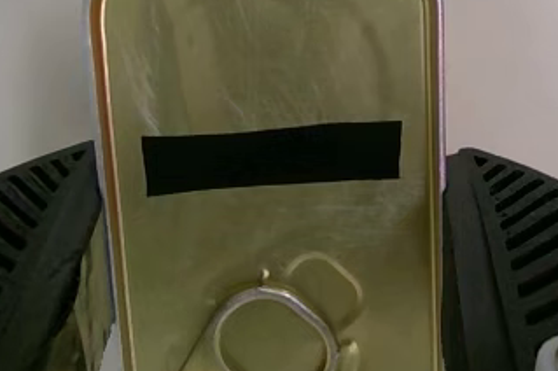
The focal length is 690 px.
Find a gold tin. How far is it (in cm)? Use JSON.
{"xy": [266, 30], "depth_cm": 11.3}
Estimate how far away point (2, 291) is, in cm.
8.7
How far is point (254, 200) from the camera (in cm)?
11.5
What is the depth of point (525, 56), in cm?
17.7
